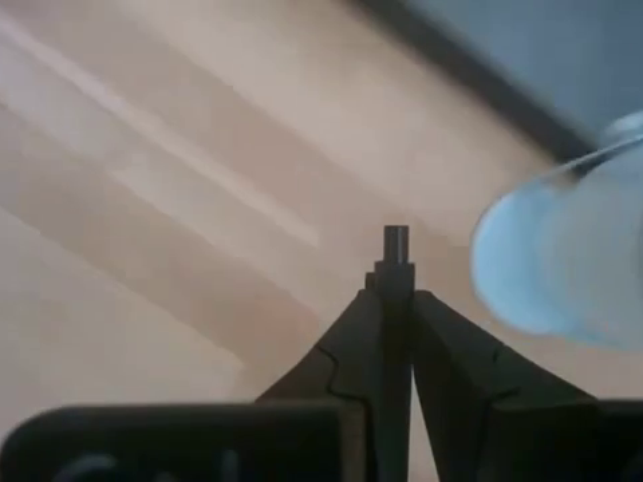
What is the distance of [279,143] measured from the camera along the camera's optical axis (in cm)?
29.9

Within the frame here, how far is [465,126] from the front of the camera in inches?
12.30

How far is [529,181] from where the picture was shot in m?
0.312

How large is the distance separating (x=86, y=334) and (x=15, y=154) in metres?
0.119

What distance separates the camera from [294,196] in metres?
0.296

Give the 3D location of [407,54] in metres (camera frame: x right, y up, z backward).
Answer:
(0.065, 0.139, -0.315)

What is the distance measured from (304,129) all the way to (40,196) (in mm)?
169

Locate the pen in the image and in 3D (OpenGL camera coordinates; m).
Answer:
(395, 244), at (0.019, -0.001, -0.109)

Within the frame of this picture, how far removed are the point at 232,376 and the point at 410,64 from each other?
0.823 ft

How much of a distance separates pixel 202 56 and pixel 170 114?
46 mm

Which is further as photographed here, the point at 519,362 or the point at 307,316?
the point at 307,316

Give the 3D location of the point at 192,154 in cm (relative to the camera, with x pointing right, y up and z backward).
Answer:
(-8.4, 5.7, -29.2)

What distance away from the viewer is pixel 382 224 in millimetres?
299

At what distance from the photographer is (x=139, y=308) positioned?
0.279 meters

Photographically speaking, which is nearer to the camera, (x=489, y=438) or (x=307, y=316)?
(x=489, y=438)

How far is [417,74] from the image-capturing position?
1.029ft

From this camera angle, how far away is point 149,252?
0.283 meters

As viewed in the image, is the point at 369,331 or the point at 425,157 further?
the point at 425,157
